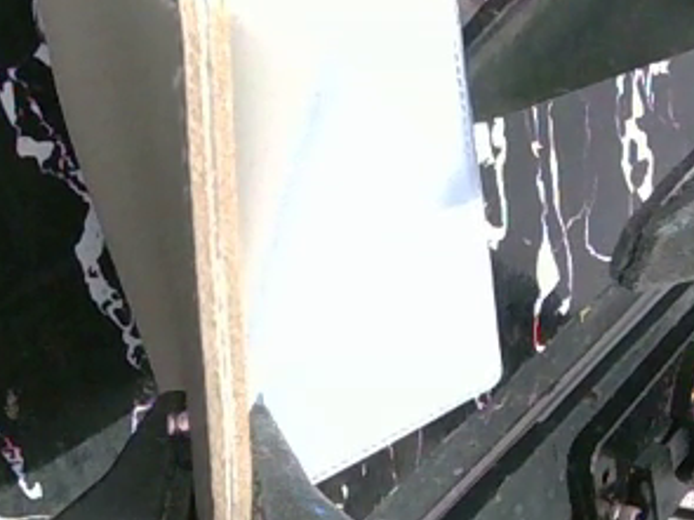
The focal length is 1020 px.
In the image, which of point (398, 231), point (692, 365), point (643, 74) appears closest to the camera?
point (398, 231)

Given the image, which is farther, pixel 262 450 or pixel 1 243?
pixel 1 243

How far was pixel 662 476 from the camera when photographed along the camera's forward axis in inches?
16.49

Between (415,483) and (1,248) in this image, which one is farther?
(415,483)

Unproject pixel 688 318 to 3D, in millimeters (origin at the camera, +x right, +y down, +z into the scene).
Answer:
(141, 25, 441)

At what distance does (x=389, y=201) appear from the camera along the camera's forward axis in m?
0.16

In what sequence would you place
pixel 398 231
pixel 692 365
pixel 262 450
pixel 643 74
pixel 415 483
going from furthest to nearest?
pixel 692 365 > pixel 643 74 > pixel 415 483 > pixel 398 231 > pixel 262 450

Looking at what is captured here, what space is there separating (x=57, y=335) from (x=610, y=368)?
0.25 meters

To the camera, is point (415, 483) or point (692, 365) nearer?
point (415, 483)

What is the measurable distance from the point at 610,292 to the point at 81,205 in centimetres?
24.4

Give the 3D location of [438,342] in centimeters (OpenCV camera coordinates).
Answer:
(1.5, 1.4, 17.3)

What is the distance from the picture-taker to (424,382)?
174mm

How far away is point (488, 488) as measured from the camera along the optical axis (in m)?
0.33

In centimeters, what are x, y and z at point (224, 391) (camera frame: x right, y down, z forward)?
(-1.2, 1.3, 9.8)

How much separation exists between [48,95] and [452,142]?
73 mm

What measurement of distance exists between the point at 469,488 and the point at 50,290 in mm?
181

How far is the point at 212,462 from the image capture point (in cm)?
9.8

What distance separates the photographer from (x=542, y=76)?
18.0cm

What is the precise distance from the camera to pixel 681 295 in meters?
0.44

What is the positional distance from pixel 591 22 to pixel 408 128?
1.69 inches

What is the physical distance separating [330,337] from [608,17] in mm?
73

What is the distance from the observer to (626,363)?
401mm

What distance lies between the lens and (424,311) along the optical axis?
0.559 ft
